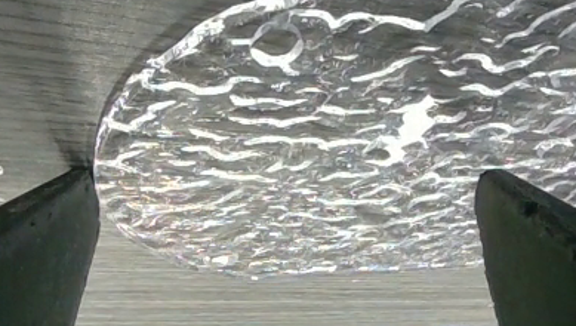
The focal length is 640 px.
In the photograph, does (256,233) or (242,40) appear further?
(256,233)

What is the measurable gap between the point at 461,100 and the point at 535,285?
1.77 inches

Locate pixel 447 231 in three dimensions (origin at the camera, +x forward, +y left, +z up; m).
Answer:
(0.195, -0.048, -0.020)

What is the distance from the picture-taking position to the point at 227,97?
0.130 m

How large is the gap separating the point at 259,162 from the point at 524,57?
0.063 m

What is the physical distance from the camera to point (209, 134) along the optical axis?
139 mm

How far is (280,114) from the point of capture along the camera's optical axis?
0.137 metres

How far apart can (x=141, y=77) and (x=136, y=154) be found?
0.024 m

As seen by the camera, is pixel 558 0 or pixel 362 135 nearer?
pixel 558 0

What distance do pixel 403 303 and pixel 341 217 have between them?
0.285ft

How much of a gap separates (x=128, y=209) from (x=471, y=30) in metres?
0.092

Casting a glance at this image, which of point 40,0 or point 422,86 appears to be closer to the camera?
point 40,0

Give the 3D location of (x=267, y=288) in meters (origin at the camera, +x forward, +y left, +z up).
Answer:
(0.218, 0.007, -0.041)

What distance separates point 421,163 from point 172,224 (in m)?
0.066

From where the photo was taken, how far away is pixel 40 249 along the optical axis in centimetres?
11.8

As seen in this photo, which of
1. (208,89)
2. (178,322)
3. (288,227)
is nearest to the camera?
(208,89)

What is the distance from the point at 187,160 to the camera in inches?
5.74

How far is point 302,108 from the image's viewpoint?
0.445 feet

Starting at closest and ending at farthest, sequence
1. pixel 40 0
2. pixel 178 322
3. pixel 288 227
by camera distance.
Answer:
pixel 40 0
pixel 288 227
pixel 178 322

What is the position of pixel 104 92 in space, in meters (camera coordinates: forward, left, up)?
(0.125, 0.036, 0.014)

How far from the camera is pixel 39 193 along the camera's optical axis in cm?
12.2

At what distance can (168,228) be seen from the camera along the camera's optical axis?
0.171 meters

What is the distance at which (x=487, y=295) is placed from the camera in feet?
0.849
